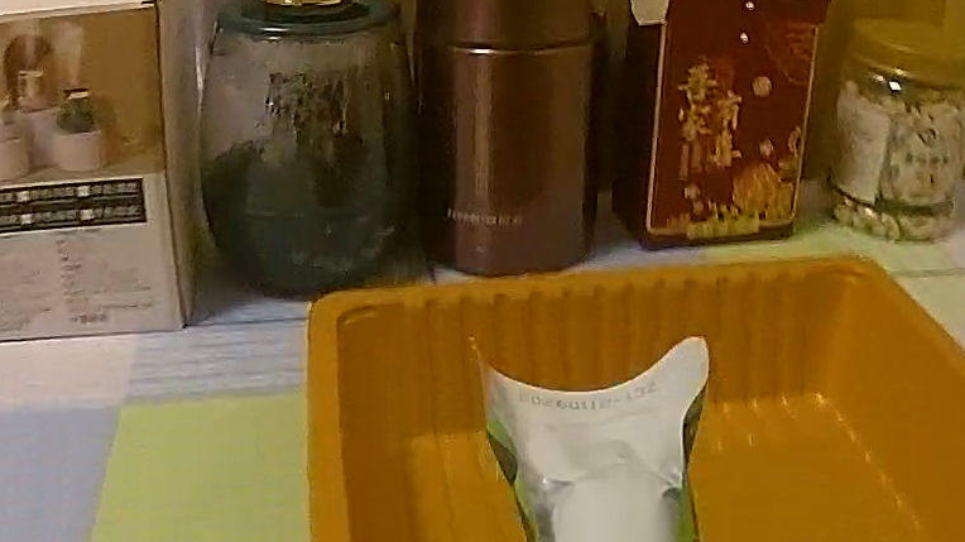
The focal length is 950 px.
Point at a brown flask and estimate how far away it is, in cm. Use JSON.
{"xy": [510, 1], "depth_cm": 47.1}
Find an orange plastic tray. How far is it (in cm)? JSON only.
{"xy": [869, 480], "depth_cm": 41.5}
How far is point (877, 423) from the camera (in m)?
0.424
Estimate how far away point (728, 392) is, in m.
0.452
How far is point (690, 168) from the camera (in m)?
0.562
